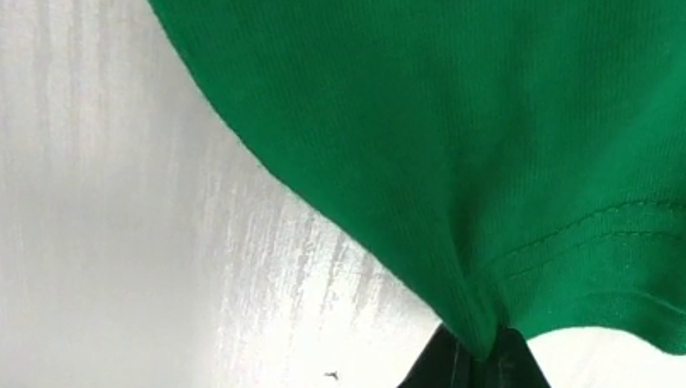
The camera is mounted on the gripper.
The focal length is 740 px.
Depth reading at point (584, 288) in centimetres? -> 14.5 centimetres
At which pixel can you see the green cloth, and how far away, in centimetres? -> (649, 57), 11.3 centimetres
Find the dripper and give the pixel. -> This photo doesn't show any dripper.
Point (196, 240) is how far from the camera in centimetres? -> 14.6 centimetres
